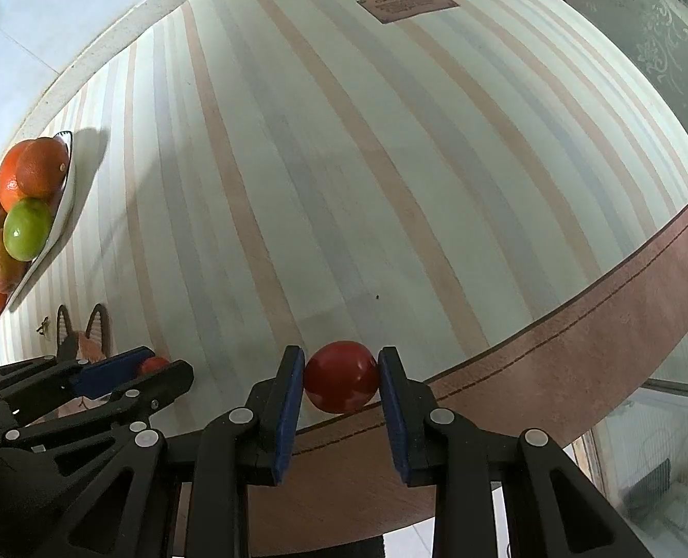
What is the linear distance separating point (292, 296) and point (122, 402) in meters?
0.097

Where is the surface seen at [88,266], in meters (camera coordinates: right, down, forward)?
(-0.205, -0.009, 0.196)

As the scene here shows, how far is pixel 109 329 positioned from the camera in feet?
0.595

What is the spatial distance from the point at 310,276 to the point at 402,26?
0.644ft

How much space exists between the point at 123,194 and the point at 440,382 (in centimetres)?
25.3

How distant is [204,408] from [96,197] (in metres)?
0.202

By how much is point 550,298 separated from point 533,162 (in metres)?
0.076

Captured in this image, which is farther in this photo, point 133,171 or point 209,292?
point 133,171

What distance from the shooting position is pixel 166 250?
0.590 feet

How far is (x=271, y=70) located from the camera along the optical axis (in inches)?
7.47

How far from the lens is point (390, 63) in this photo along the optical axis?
0.173 m

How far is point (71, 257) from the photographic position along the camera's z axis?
20.3cm

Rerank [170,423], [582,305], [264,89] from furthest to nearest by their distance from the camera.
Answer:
[264,89] → [170,423] → [582,305]

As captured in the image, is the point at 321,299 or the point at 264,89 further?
the point at 264,89

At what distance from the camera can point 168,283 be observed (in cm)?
17.6

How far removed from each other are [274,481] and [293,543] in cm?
13.0

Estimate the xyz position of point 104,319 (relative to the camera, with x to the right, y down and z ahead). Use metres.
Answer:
(-0.175, 0.031, 0.184)

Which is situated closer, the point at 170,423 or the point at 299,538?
the point at 299,538

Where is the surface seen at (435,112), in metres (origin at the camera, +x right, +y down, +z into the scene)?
(0.054, -0.097, 0.162)

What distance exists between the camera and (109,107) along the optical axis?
0.232m

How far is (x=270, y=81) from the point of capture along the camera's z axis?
0.188 m

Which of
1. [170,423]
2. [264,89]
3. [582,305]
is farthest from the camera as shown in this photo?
[264,89]

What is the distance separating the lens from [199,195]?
0.181 m
